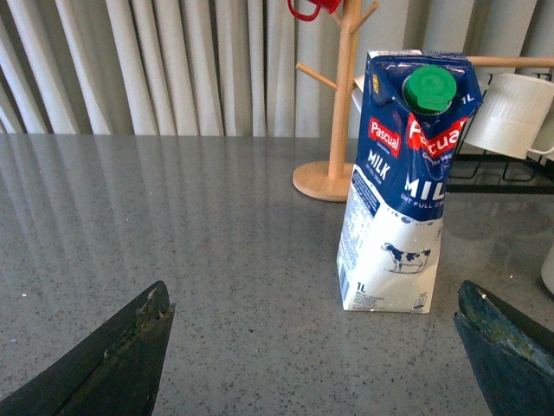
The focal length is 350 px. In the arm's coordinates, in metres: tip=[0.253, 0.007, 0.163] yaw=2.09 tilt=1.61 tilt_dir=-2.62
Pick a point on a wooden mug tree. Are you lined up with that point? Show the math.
Wooden mug tree: pixel (324, 181)
Spot straight below the gripper: below the image
Error right in the image: about 0.063 m
Error up in the image: about 0.390 m
Image right, in the arm's axes = (cos(yaw), sin(yaw)) = (cos(2.09), sin(2.09)) = (-0.496, 0.868)
Image up, in the arm's axes = (-sin(yaw), cos(yaw)) = (-0.868, -0.496)
Move = error right * image right + error up * image up = 0.063 * (-0.496, 0.868) + 0.390 * (-0.868, -0.496) = (-0.370, -0.139) m
Target = tip + move = (0.253, 0.007) + (-0.370, -0.139) = (-0.117, -0.132) m
Length of the move = sqrt((-0.370)^2 + (-0.139)^2) = 0.395 m
Lined up (within 0.02 m)? 0.395 >= 0.02, so no
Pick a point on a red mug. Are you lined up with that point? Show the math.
Red mug: pixel (308, 17)
Spot straight below the gripper: below the image
Error right in the image: about 0.029 m
Error up in the image: about 0.407 m
Image right, in the arm's axes = (cos(yaw), sin(yaw)) = (cos(2.09), sin(2.09)) = (-0.496, 0.868)
Image up, in the arm's axes = (-sin(yaw), cos(yaw)) = (-0.868, -0.496)
Move = error right * image right + error up * image up = 0.029 * (-0.496, 0.868) + 0.407 * (-0.868, -0.496) = (-0.368, -0.177) m
Target = tip + move = (0.253, 0.007) + (-0.368, -0.177) = (-0.115, -0.170) m
Length of the move = sqrt((-0.368)^2 + (-0.177)^2) = 0.408 m
Lined up (within 0.02 m)? 0.408 >= 0.02, so no
